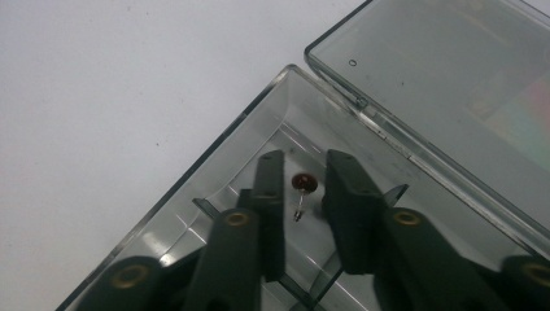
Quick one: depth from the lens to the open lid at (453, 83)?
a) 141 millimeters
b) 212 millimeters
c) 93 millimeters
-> a
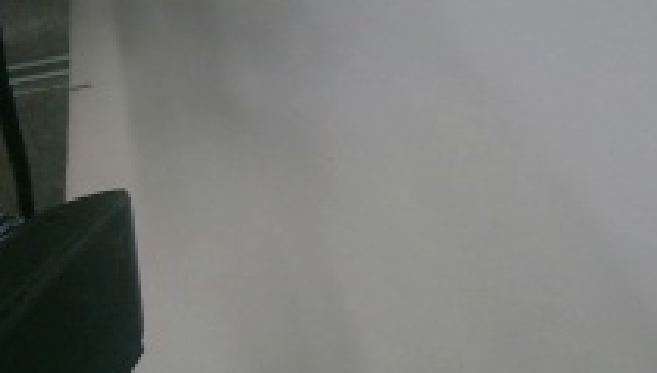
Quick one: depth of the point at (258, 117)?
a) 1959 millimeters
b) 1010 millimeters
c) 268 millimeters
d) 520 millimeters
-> c
